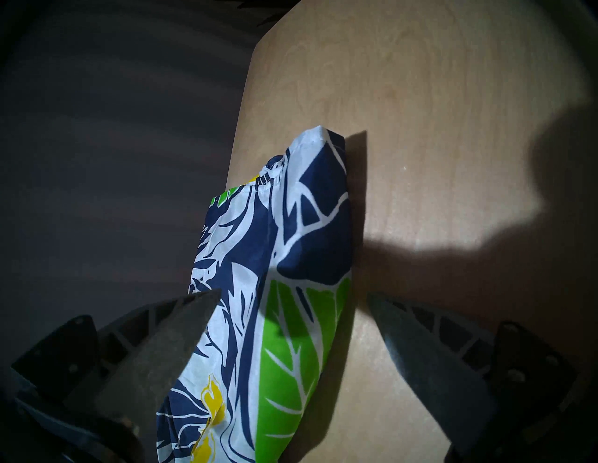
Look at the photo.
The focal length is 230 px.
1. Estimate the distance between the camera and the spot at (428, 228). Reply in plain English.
Maybe 9.7 centimeters.
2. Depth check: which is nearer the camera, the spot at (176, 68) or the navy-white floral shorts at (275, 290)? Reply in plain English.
The navy-white floral shorts at (275, 290) are the nearer one.
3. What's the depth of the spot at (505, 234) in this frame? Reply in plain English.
Maybe 7.1 centimeters.
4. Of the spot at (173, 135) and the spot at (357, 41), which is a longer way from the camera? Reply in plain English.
The spot at (173, 135) is further away.
